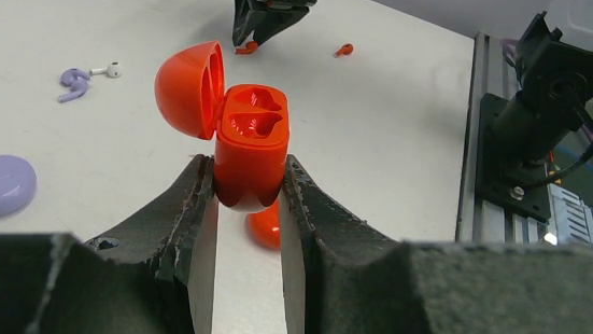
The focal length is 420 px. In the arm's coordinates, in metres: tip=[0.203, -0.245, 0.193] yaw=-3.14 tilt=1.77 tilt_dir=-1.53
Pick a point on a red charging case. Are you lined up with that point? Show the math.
Red charging case: at (250, 115)
Spot straight below the gripper: (249, 165)
Offset right in the image ≈ -0.005 m
Offset up in the image ≈ -0.009 m (measured parallel to the ground, though from here the point appears above the landing spot)
Image right, in the arm's axes = (cos(yaw), sin(yaw)) = (cos(-3.14), sin(-3.14)) = (-1.000, -0.002)
Image up, in the arm's axes = (-sin(yaw), cos(yaw)) = (0.002, -1.000)
Move = offset right × image right + offset up × image up = -0.005 × (-1.000, -0.002) + (-0.009) × (0.002, -1.000) = (0.005, 0.009) m
Goal = tip + move = (0.203, -0.245) + (0.005, 0.009) = (0.208, -0.236) m
Distance to move = √(0.005² + 0.009²) = 0.010 m
Lined up (within 0.02 m)? 0.010 < 0.02, so yes
